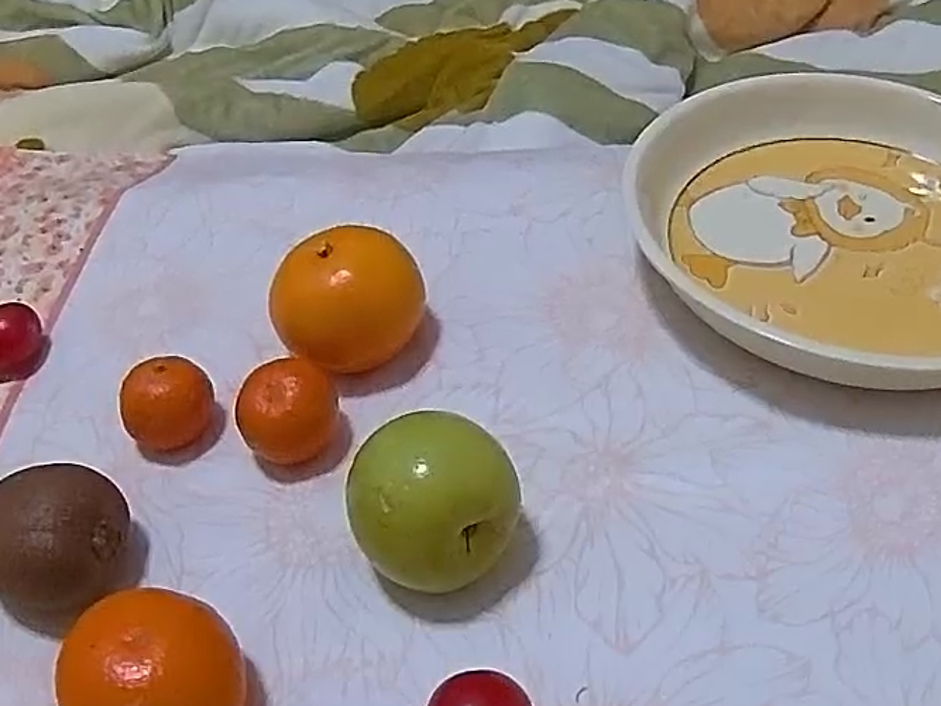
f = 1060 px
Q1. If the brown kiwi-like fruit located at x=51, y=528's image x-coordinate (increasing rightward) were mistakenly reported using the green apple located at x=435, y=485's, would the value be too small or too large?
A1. too large

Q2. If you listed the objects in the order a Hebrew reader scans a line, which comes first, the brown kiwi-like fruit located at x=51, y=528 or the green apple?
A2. the green apple

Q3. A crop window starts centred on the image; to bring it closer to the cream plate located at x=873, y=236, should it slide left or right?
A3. right

